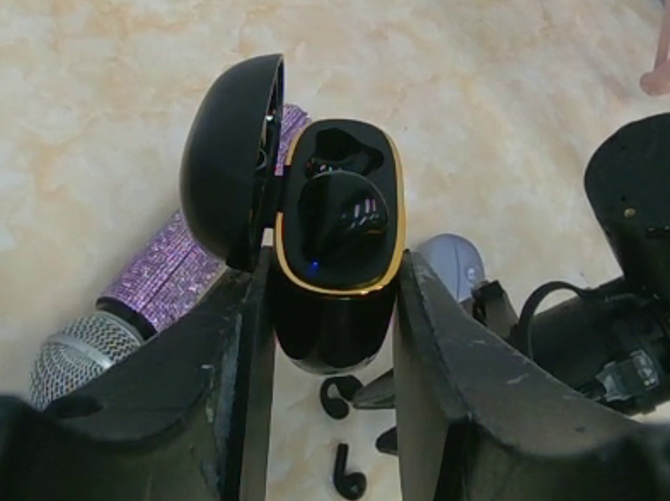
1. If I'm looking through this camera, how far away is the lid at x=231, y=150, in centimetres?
~12.1 centimetres.
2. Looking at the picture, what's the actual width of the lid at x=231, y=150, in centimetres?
~1.5 centimetres.
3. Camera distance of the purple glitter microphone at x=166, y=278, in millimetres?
~374 millimetres.
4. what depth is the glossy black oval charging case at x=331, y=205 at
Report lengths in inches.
~4.8 inches.
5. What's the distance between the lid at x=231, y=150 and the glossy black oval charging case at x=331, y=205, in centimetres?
~1.9 centimetres.
